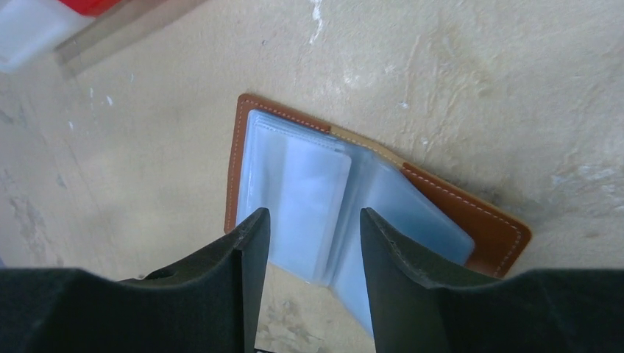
Of the spot at (107, 20) and the spot at (440, 119), the one with the larger depth is the spot at (107, 20).
Of the spot at (340, 145) and the spot at (480, 87), the one with the larger depth is the spot at (340, 145).
Of the spot at (196, 59) and the spot at (502, 257), the one with the larger depth is the spot at (196, 59).
The segment joining the spot at (502, 257) and the spot at (440, 119) has a length of 6.8 centimetres.
Looking through the camera, the spot at (463, 31) is about 12.5 centimetres away.
